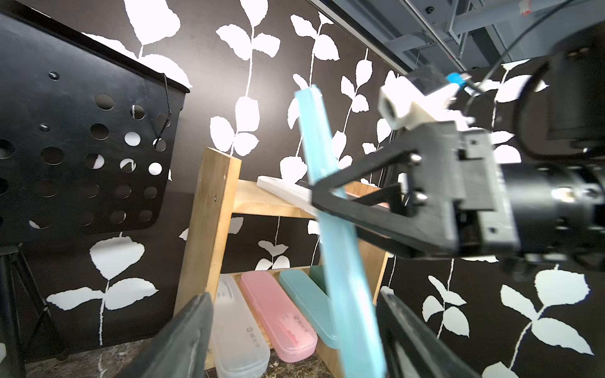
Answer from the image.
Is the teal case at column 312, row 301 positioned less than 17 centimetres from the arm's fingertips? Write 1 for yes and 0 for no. 0
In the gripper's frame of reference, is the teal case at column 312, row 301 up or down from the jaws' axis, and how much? 31.9 centimetres down
